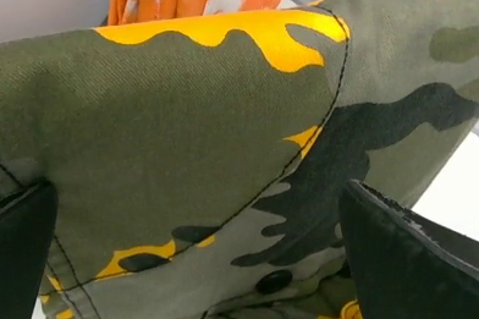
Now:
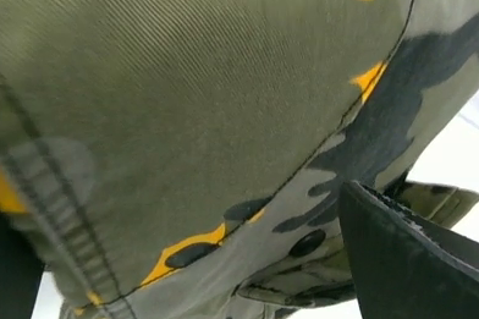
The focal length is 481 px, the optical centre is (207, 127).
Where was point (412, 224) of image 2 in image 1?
on the gripper
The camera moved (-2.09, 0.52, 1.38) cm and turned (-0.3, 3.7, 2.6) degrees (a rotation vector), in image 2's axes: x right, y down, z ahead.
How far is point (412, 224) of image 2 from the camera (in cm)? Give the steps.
In image 1: it moves with the camera, so can't triangulate
Estimated depth ~ 10.8 cm
